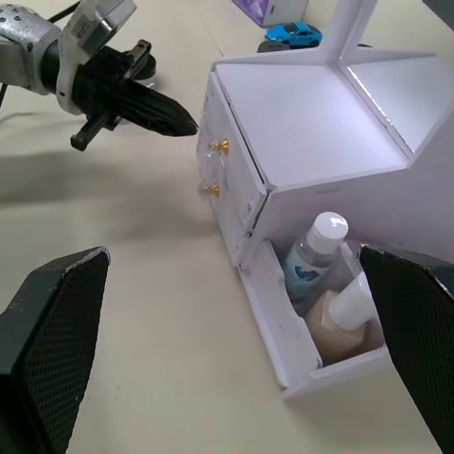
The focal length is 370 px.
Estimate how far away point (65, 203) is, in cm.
37.2
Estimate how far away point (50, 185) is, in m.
0.383
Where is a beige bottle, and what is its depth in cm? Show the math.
Pixel: (337, 321)
Edges: (330, 290), (358, 345)
Apparent span = √((358 - 330)² + (345 - 290)²) = 62 px
Actual span ≈ 4.0 cm
Distance from the camera = focal length × actual span / apparent span = 370 × 4.0 / 62 = 23.9 cm
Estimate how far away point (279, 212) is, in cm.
27.5
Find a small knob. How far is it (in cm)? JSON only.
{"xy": [218, 147], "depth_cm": 32.6}
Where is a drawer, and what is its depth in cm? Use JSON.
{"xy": [244, 183], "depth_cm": 29.5}
